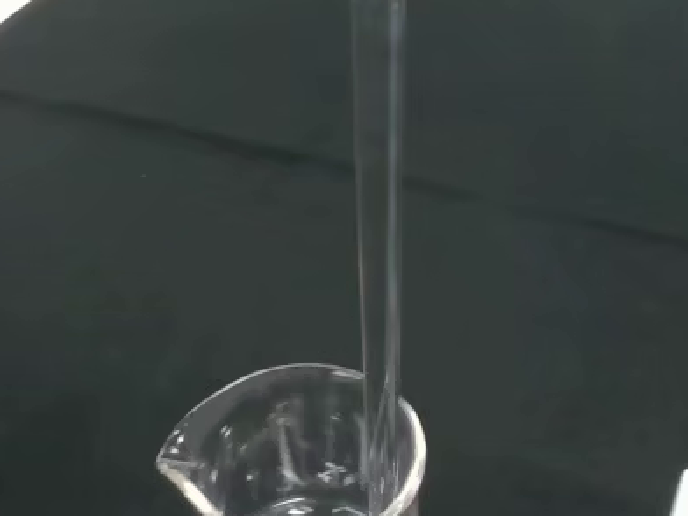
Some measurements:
Prompt: How long would a straight line from point <450, 260> to point <18, 376> be (cm)?
Response: Around 20.1 cm, point to point.

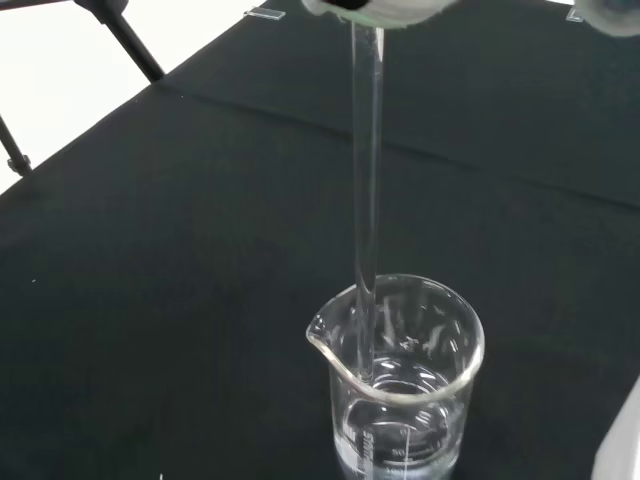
Prompt: How long would a straight line from point <181, 206> to point <41, 148> be (cm)?
Response: Around 78.8 cm, point to point.

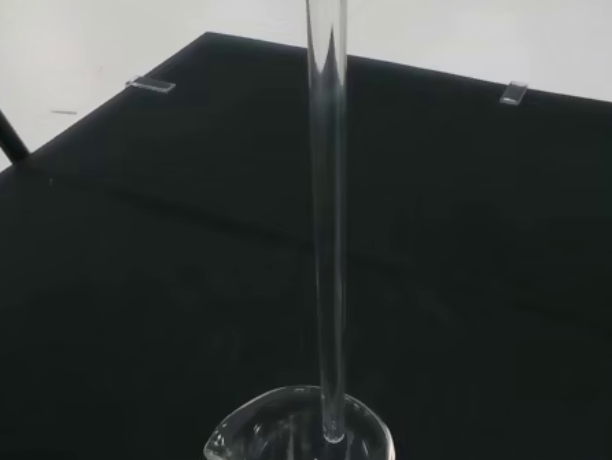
Prompt: How long would a straight line from point <56, 118> to point <227, 311> be (cm)?
Response: Around 176.4 cm, point to point.

